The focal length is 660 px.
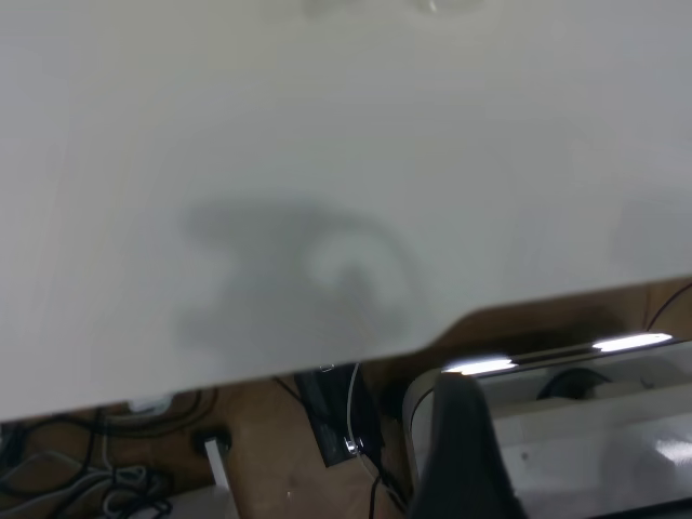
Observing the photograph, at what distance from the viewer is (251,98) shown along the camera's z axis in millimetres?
475

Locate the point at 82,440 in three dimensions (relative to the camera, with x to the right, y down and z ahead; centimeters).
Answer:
(-49.9, 32.1, 123.5)

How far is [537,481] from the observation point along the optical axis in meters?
0.808

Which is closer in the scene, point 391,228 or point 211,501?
point 391,228

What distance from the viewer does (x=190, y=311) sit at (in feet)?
1.591

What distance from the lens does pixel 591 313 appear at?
1301 millimetres

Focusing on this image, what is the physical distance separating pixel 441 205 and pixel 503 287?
0.077 m

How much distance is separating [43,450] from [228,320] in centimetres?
93.4

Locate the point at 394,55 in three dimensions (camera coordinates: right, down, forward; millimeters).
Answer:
(29, -153, 479)

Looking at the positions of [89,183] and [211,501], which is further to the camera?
[211,501]

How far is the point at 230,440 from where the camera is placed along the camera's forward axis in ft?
4.144

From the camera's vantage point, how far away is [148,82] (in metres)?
0.469

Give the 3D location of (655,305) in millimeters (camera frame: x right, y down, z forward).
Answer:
(591, 75, 1307)

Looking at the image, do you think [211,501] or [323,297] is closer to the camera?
[323,297]

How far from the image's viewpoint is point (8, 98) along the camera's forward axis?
464 millimetres

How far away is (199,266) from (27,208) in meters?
0.125

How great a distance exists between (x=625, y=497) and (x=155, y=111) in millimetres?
706

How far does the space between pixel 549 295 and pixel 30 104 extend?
0.398 m

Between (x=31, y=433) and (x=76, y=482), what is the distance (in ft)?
0.404

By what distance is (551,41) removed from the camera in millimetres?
486

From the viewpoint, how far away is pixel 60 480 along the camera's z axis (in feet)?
4.070
